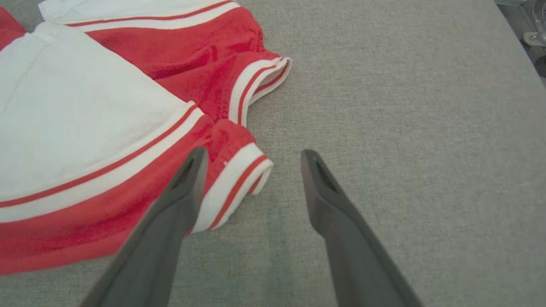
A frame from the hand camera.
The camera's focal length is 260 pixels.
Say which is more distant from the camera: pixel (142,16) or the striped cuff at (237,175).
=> Pixel (142,16).
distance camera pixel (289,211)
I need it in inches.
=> 6.8 inches.
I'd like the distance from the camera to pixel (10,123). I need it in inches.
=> 5.6 inches.
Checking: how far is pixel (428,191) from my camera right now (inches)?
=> 7.4 inches.
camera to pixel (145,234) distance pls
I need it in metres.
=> 0.069 metres.
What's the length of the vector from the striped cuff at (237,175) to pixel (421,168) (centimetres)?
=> 13.6 centimetres.
